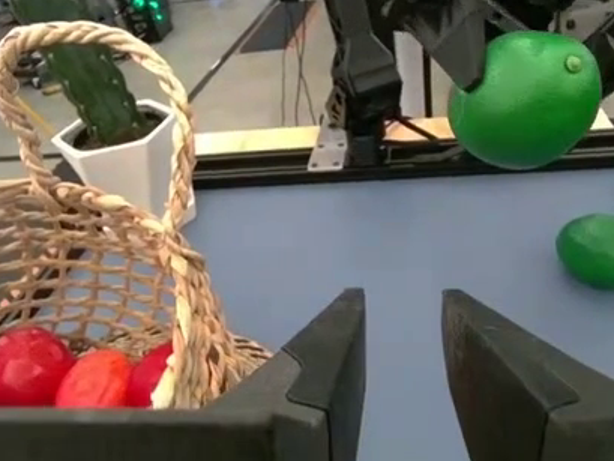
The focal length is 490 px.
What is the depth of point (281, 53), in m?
3.788
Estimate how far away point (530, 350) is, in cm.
7.5
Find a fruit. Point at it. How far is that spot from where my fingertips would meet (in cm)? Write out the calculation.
Where the fingertips would meet: pixel (404, 317), depth: about 11.0 cm
Fruit: pixel (523, 99), depth: about 20.8 cm
Ahead = object depth - fingertip depth = 20.8 - 11.0 = 9.8 cm
Right of the fingertips: about 6.0 cm
Down from the fingertips: about -7.6 cm
Straight-line distance = sqrt(ahead^2 + right^2 + down^2) = sqrt(9.8^2 + 6.0^2 + (-7.6)^2) = 13.8 cm
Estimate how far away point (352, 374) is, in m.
0.077
